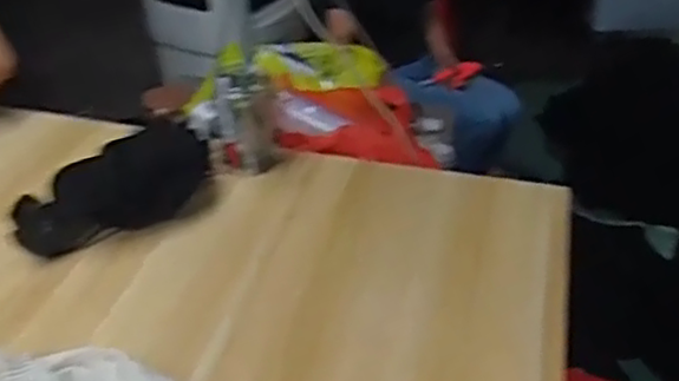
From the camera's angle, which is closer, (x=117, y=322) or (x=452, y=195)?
(x=117, y=322)

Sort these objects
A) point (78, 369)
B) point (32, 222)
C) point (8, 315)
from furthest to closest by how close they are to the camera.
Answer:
1. point (32, 222)
2. point (8, 315)
3. point (78, 369)

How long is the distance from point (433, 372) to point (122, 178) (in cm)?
52.0

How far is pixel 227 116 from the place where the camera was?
47.03 inches

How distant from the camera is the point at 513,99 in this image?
6.774 feet

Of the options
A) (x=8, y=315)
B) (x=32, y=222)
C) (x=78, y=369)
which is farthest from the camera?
(x=32, y=222)

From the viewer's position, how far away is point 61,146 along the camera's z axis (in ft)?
4.130

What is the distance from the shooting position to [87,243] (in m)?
1.061

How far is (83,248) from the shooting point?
41.57 inches

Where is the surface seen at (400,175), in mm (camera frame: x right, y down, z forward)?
(98, -23, 1209)

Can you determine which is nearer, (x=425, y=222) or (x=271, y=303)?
(x=271, y=303)

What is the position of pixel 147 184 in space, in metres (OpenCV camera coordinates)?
(-0.258, -0.006, 1.113)

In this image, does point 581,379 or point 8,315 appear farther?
point 581,379

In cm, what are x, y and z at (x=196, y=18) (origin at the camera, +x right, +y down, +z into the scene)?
(-39.7, -49.1, 233.4)

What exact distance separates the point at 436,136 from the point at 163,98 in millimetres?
541

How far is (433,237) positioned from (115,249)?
41.8cm

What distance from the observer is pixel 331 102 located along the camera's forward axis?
1380 mm

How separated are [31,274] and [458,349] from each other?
0.537m

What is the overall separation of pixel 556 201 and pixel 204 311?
0.501 meters

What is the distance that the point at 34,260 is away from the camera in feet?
3.394

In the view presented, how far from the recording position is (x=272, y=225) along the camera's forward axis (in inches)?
44.14

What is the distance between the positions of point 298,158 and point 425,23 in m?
1.118

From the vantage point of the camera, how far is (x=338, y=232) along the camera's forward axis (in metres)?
1.103
